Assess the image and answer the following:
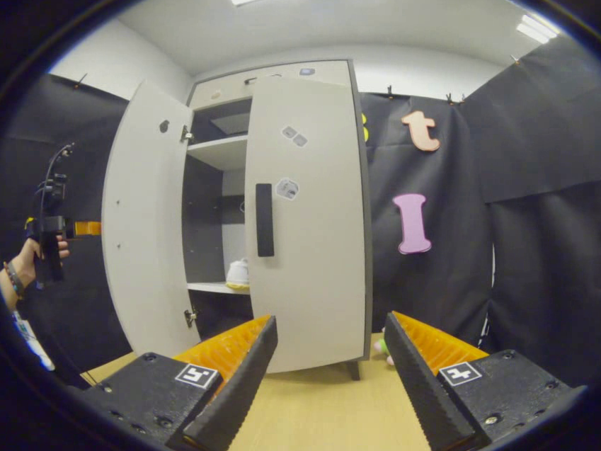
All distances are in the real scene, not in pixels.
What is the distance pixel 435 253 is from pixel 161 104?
1258mm

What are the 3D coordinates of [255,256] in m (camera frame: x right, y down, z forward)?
(-0.094, 0.072, 0.456)

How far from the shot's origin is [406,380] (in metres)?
0.082

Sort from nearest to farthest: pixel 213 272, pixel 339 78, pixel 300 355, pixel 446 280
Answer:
1. pixel 300 355
2. pixel 339 78
3. pixel 213 272
4. pixel 446 280

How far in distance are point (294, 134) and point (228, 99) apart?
0.327 m

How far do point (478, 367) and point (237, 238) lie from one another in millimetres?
843

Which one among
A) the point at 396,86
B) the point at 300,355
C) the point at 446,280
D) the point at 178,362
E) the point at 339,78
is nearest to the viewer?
the point at 178,362

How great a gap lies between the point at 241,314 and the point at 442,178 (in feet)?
3.776

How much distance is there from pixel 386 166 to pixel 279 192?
2.507 feet

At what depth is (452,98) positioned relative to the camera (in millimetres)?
981

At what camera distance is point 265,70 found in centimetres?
57.8

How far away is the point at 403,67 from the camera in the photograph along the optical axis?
3.505 ft

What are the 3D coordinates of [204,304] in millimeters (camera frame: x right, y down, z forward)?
(-312, 280, 638)

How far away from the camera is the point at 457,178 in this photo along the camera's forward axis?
937 mm

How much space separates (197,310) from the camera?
588mm

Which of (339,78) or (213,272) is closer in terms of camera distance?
(339,78)

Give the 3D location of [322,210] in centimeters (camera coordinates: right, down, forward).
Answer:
(4.7, -3.6, 48.4)

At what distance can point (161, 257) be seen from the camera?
487mm

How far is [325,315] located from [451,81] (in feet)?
5.805

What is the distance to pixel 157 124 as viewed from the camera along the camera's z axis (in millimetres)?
450

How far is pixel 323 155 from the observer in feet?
1.606

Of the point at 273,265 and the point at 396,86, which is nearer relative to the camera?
the point at 273,265

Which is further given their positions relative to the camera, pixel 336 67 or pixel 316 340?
pixel 336 67
